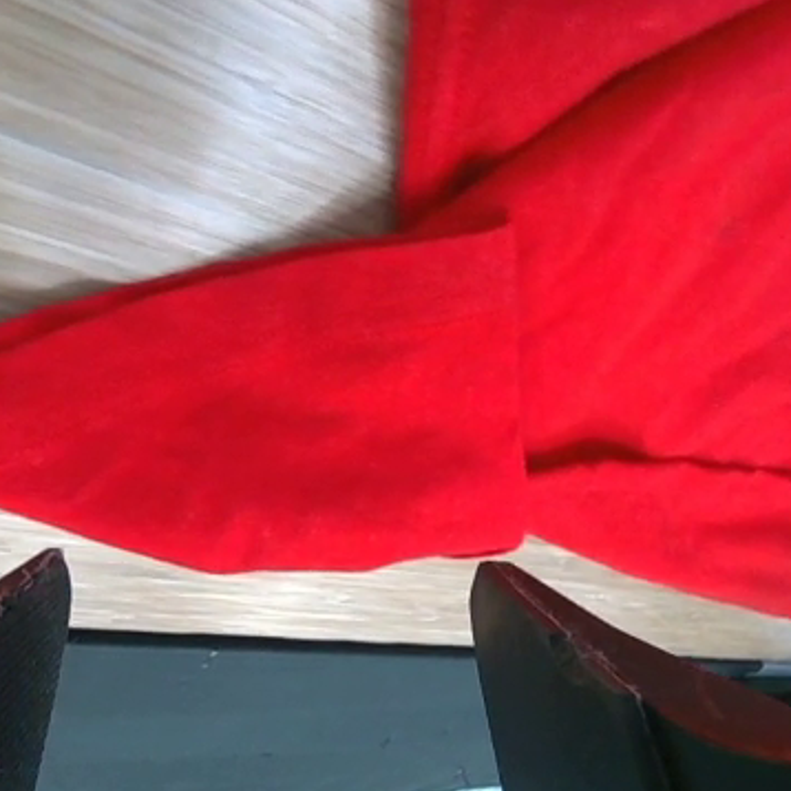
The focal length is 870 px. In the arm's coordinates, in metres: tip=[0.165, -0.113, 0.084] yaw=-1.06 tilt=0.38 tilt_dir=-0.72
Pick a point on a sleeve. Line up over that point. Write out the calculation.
Sleeve: at (250, 416)
Going straight down, the gripper lands at: (177, 361)
Gap right in the picture ≈ 0.015 m
Gap up in the picture ≈ -0.016 m
Picture right, in the arm's axes = (cos(yaw), sin(yaw)) = (cos(-1.06), sin(-1.06)) = (0.489, -0.872)
Picture up, in the arm's axes = (-sin(yaw), cos(yaw)) = (0.872, 0.489)
Move = gap right × picture right + gap up × picture up = 0.015 × (0.489, -0.872) + (-0.016) × (0.872, 0.489) = (-0.007, -0.021) m
Goal = tip + move = (0.165, -0.113) + (-0.007, -0.021) = (0.158, -0.134) m
Distance to move = √((-0.007)² + (-0.021)²) = 0.022 m
Already lined up (within 0.02 m)? 0.022 ≥ 0.02, so no
